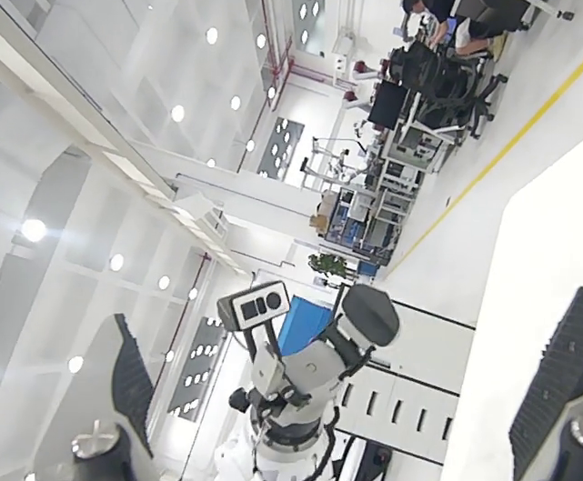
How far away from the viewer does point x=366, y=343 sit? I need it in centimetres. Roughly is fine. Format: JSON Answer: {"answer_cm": 42}
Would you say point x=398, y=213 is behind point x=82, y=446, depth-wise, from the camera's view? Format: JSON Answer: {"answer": true}
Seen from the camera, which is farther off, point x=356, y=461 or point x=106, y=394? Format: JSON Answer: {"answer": "point x=356, y=461"}
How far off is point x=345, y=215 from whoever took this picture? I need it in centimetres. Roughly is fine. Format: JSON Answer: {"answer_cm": 665}
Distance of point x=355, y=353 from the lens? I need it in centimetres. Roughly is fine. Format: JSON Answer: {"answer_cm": 43}
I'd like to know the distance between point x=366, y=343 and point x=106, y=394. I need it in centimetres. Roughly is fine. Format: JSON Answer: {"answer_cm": 34}
